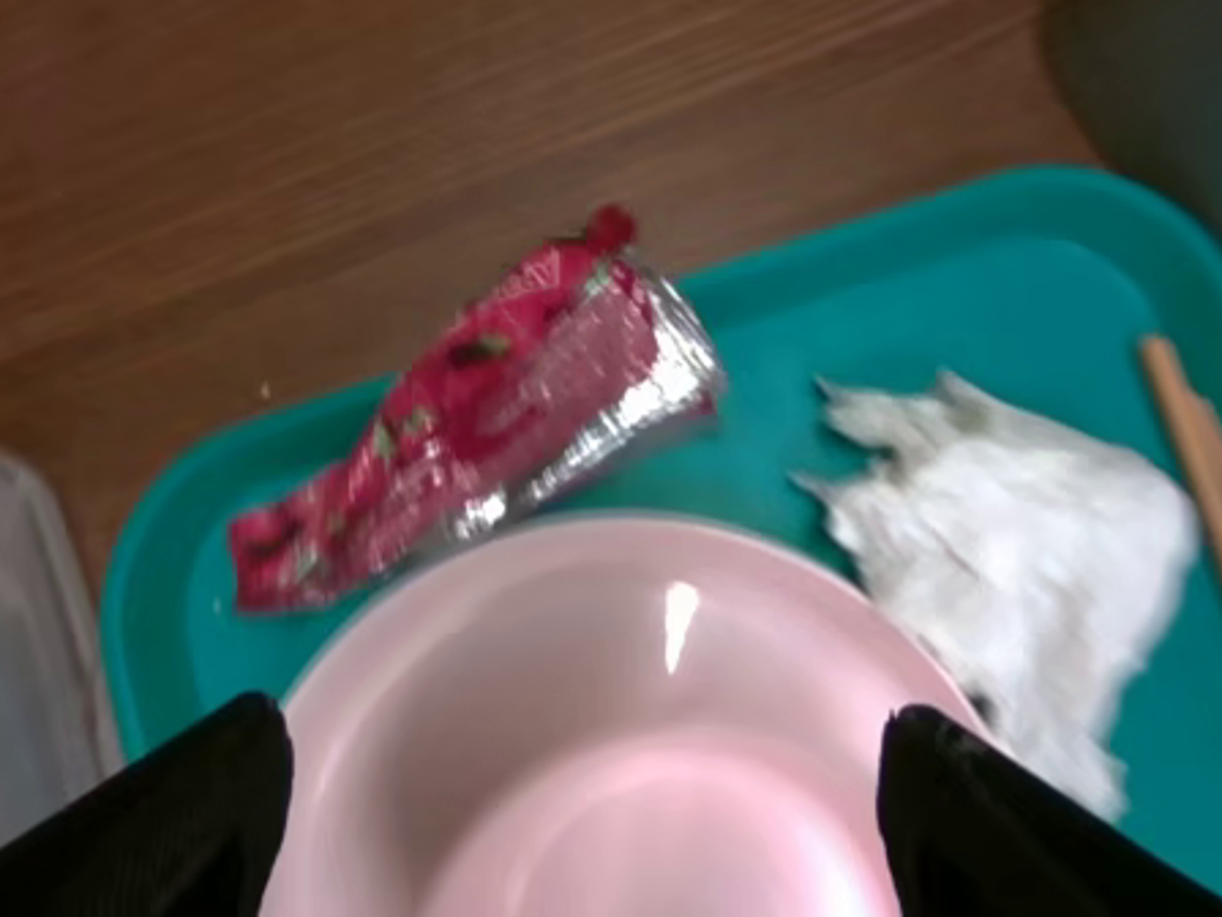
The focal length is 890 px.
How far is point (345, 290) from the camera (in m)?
0.259
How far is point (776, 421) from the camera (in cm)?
24.5
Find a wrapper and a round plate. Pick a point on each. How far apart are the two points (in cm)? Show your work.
Wrapper: at (571, 369), depth ≈ 22.0 cm
Round plate: at (590, 721), depth ≈ 21.9 cm
Offset across the image ≈ 8.7 cm
Depth offset = 22.0 - 21.9 = 0.1 cm
Total distance = sqrt(offset across the image^2 + depth offset^2) = sqrt(8.7^2 + 0.1^2) = 8.7 cm
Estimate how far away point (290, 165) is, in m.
0.267
